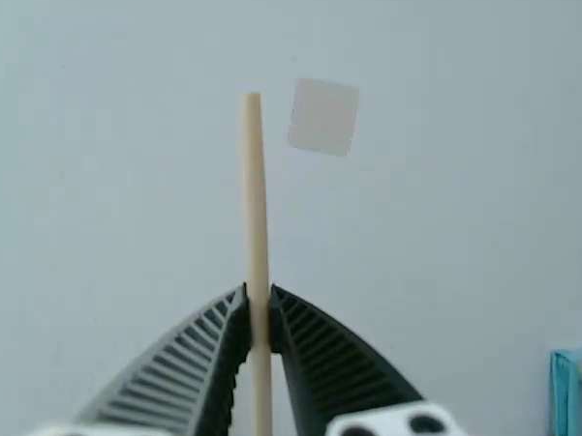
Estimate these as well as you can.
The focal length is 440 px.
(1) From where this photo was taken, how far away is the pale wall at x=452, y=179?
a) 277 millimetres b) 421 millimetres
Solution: b) 421 millimetres
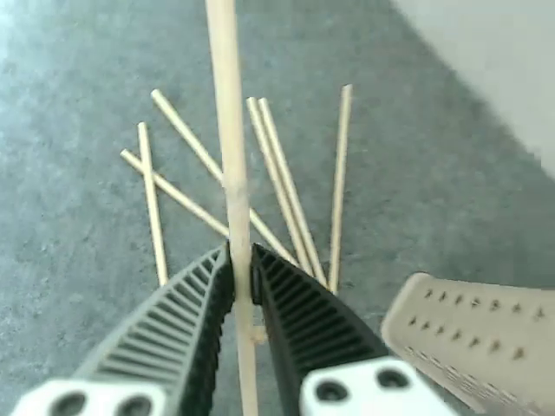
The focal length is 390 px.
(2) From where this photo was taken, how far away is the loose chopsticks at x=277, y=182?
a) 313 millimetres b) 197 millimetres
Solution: a) 313 millimetres
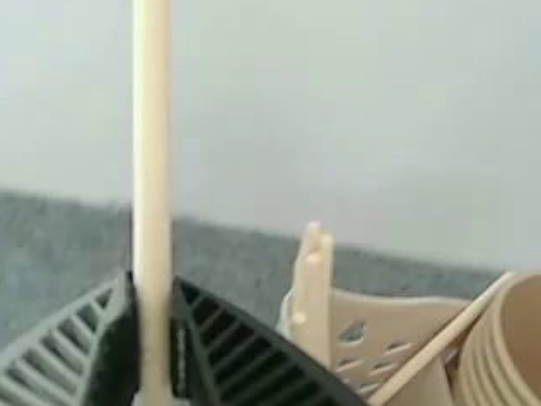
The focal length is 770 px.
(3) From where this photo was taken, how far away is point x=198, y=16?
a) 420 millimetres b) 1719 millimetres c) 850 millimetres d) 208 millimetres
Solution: a) 420 millimetres
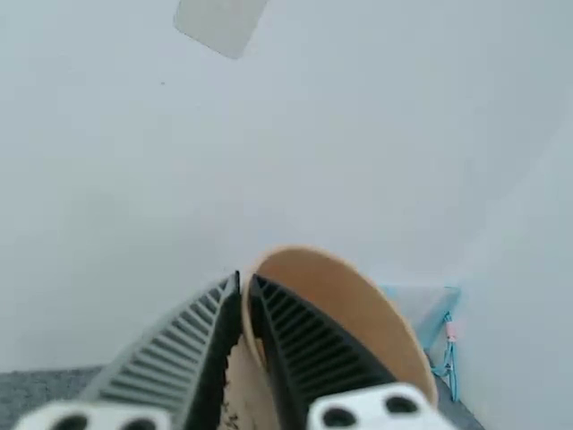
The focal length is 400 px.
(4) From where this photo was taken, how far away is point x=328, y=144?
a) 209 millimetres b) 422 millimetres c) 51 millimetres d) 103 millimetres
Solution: b) 422 millimetres
